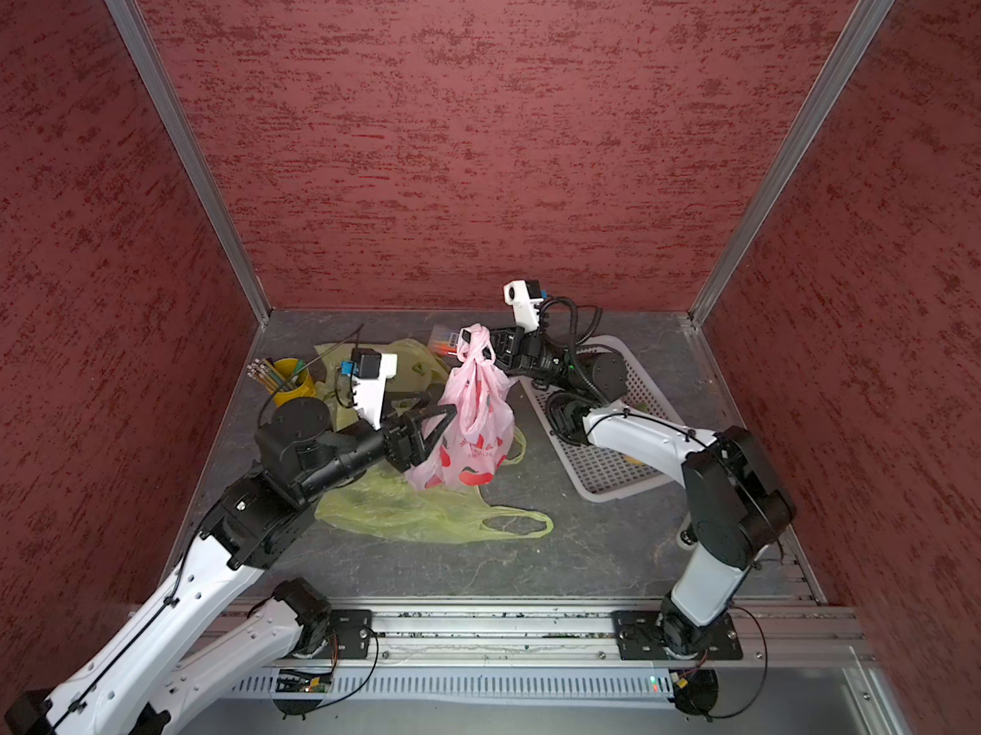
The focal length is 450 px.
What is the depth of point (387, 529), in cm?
85.2
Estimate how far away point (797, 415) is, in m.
0.91
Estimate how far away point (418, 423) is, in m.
0.53
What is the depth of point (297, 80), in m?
0.82
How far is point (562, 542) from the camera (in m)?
0.86
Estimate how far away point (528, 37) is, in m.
0.76
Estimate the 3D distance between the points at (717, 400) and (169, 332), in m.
1.21
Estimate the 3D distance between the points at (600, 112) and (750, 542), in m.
0.76
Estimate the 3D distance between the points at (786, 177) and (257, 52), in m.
1.05
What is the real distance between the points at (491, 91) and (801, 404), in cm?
85.0
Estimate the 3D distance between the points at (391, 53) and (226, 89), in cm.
31.6
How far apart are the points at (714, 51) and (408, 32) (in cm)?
52.5
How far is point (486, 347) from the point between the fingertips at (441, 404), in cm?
9.7
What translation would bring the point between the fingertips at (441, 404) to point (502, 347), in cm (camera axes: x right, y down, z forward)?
8.5, -7.7, 3.2
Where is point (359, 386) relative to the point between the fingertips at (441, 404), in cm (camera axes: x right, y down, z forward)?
-9.1, -3.0, -8.6
